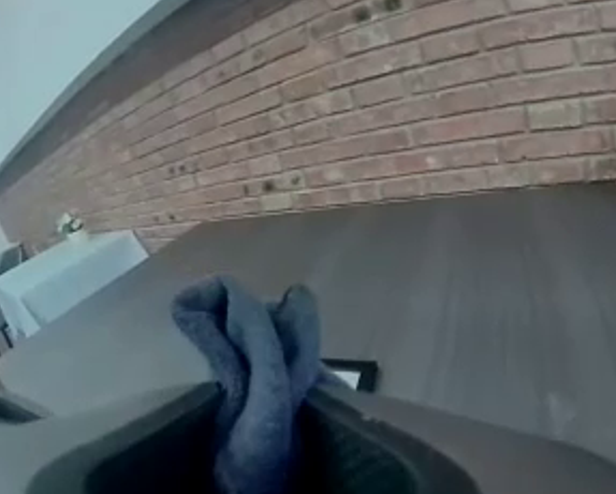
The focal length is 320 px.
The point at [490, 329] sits 36.2 centimeters from the camera.
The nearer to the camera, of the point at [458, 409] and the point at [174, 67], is the point at [458, 409].
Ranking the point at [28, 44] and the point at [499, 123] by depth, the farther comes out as the point at [28, 44].
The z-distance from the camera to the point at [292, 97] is 79.5 centimeters.
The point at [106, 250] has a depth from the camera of 126.7 centimeters.
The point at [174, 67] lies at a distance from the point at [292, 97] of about 43.3 centimeters.
